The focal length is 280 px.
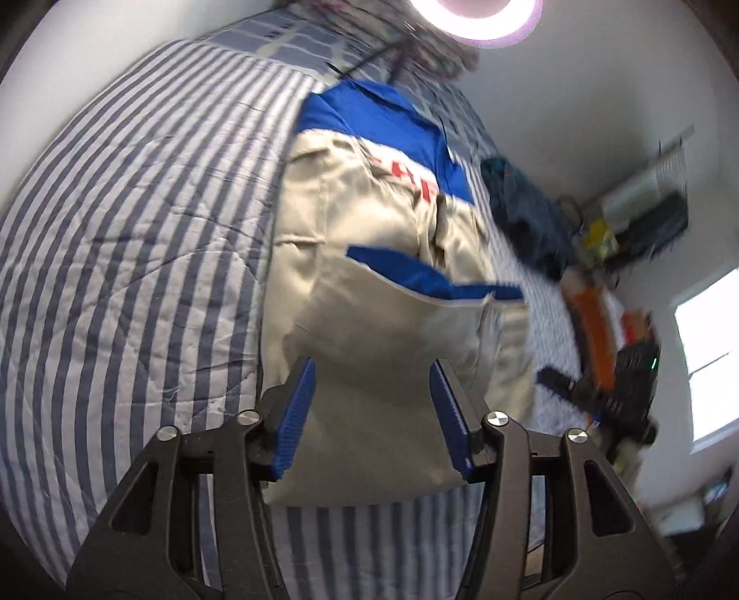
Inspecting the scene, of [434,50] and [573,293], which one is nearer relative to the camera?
[434,50]

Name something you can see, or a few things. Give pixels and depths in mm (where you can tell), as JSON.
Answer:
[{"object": "striped quilt", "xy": [138, 230], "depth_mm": 159}, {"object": "window", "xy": [706, 360]}, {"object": "beige jacket", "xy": [369, 230], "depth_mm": 255}, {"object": "cluttered shelf", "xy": [647, 207]}]

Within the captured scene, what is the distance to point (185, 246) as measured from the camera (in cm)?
17.9

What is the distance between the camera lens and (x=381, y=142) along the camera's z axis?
0.39 meters

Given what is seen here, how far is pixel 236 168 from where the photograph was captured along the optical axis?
0.766 ft

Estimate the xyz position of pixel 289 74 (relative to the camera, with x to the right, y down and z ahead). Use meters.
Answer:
(-0.136, -0.367, 0.364)

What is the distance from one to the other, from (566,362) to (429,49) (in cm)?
112.0

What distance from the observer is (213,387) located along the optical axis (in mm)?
155

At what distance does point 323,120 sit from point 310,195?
0.13 meters

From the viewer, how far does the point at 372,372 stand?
0.14 m

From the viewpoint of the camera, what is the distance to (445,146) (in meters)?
0.49

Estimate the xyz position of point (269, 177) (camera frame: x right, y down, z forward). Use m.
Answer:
(-0.098, -0.112, 0.251)

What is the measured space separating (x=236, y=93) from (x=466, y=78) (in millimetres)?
1470

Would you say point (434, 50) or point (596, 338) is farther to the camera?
point (596, 338)

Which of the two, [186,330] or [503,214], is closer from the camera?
[186,330]

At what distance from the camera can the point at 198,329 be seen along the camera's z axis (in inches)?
6.48

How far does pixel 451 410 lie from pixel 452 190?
0.40 m

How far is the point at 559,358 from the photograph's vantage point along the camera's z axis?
0.46 metres
